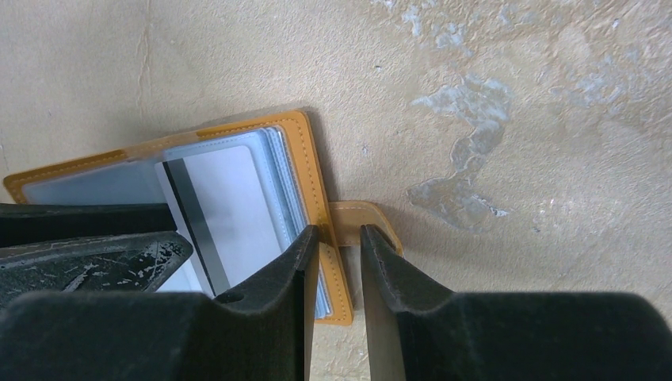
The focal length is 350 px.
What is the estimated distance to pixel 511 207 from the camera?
0.13m

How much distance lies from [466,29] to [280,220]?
0.338ft

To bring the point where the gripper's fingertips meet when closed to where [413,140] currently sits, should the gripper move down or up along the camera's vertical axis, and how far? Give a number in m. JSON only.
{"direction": "up", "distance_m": 0.037}

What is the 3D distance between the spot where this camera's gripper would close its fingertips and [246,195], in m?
0.04

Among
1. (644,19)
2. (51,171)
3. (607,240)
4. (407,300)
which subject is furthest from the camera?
(51,171)

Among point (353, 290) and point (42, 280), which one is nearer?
point (42, 280)

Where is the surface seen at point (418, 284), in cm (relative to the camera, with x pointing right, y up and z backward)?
(1.8, -2.1, -8.2)

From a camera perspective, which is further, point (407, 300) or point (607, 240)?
point (607, 240)

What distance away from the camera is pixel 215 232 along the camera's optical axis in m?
0.16

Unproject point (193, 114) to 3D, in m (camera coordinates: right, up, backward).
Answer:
(-0.070, 0.038, -0.161)

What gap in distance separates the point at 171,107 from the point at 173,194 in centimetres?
4.2

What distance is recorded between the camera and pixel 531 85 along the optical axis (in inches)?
4.41

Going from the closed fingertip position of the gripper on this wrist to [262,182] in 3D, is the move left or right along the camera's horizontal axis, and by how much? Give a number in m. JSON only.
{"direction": "left", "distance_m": 0.033}

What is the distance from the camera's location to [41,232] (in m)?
0.14

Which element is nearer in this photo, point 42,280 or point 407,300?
point 407,300

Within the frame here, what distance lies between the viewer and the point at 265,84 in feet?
0.47

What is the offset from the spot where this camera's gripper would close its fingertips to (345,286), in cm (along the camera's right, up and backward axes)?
(0.3, -2.6, -1.0)

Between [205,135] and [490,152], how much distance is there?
119mm

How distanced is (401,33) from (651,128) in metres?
0.08

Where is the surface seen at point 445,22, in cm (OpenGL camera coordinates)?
(3.4, 5.8, -11.4)

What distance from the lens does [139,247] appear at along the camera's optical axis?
0.13 m

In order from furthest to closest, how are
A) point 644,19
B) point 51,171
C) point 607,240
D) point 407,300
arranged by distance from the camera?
point 51,171, point 607,240, point 644,19, point 407,300

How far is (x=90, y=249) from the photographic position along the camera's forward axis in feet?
0.40

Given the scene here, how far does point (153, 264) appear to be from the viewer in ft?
0.44

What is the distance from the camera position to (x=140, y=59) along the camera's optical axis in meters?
0.16

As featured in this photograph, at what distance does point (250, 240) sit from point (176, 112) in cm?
7.1

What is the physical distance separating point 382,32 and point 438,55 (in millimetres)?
22
